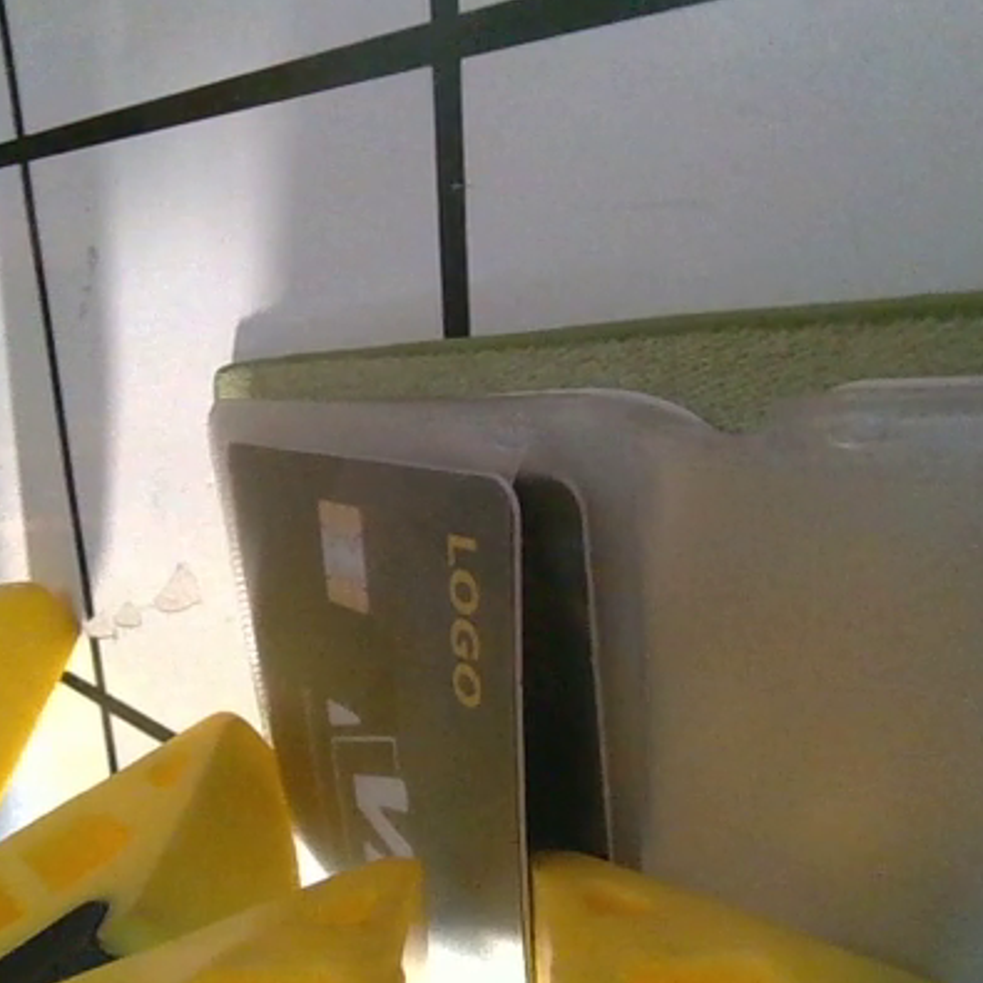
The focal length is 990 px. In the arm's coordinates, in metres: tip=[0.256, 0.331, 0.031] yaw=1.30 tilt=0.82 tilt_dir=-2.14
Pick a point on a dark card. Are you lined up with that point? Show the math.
Dark card: at (401, 683)
Where the gripper would land if lowered straight down: (512, 881)
Offset right in the picture ≈ -0.014 m
Offset up in the picture ≈ 0.018 m
Picture right, in the arm's axes = (cos(yaw), sin(yaw)) = (cos(1.30), sin(1.30)) = (0.267, 0.964)
Picture up, in the arm's axes = (-sin(yaw), cos(yaw)) = (-0.964, 0.267)
Move = offset right · picture right + offset up · picture up = -0.014 · (0.267, 0.964) + 0.018 · (-0.964, 0.267) = (-0.021, -0.009) m
Target = tip + move = (0.256, 0.331) + (-0.021, -0.009) = (0.235, 0.322) m
Distance to move = √((-0.021)² + (-0.009)²) = 0.023 m
Lined up (within 0.02 m)? 0.023 ≥ 0.02, so no
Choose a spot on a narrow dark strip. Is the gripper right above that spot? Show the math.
Narrow dark strip: at (563, 655)
Where the gripper would land if lowered straight down: (512, 881)
Offset right in the picture ≈ 0.002 m
Offset up in the picture ≈ 0.023 m
Picture right, in the arm's axes = (cos(yaw), sin(yaw)) = (cos(1.30), sin(1.30)) = (0.267, 0.964)
Picture up, in the arm's axes = (-sin(yaw), cos(yaw)) = (-0.964, 0.267)
Move = offset right · picture right + offset up · picture up = 0.002 · (0.267, 0.964) + 0.023 · (-0.964, 0.267) = (-0.022, 0.008) m
Target = tip + move = (0.256, 0.331) + (-0.022, 0.008) = (0.234, 0.339) m
Distance to move = √((-0.022)² + 0.008²) = 0.023 m
Lined up (within 0.02 m)? 0.023 ≥ 0.02, so no
